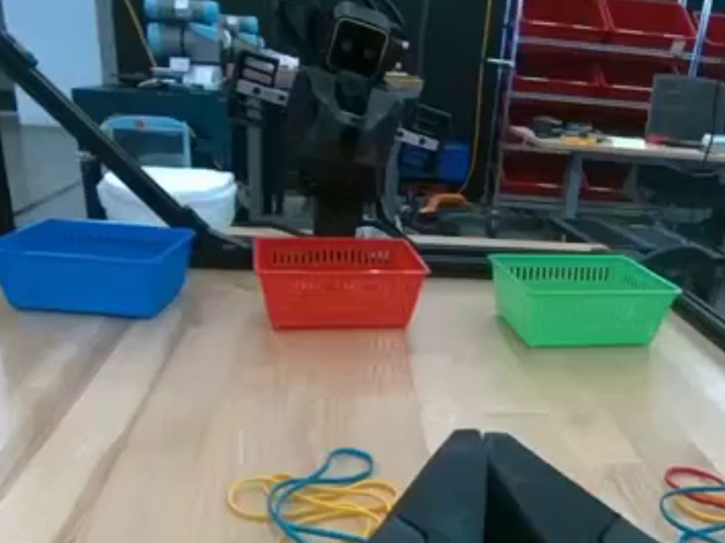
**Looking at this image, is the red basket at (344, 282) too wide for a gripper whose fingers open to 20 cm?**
nope

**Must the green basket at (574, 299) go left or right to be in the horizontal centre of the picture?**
left

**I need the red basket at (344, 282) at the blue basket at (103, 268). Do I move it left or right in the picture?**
left

